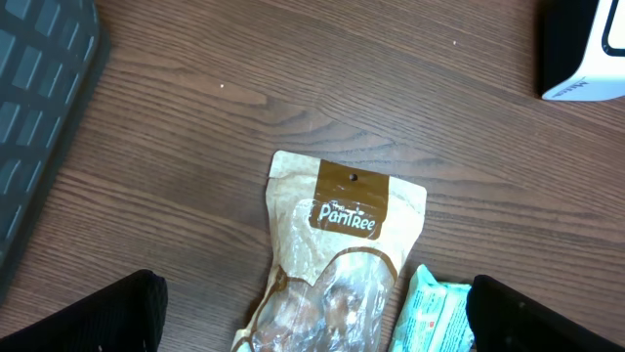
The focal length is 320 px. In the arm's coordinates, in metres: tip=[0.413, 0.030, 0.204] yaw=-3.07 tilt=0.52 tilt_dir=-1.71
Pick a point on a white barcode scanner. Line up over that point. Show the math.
White barcode scanner: pixel (584, 22)
Going straight down, the gripper lands at: (287, 225)
Offset right in the image ≈ 0.256 m
Offset up in the image ≈ 0.179 m
Image right, in the arm's axes = (cos(yaw), sin(yaw)) = (cos(-3.07), sin(-3.07)) = (-0.997, -0.072)
Image up, in the arm's axes = (-sin(yaw), cos(yaw)) = (0.072, -0.997)
Move = offset right · image right + offset up · image up = 0.256 · (-0.997, -0.072) + 0.179 · (0.072, -0.997) = (-0.242, -0.197) m
Target = tip + move = (0.413, 0.030) + (-0.242, -0.197) = (0.171, -0.167) m
Length of the move = √((-0.242)² + (-0.197)²) = 0.312 m
Lined up before moving (within 0.02 m)? 0.312 ≥ 0.02, so no
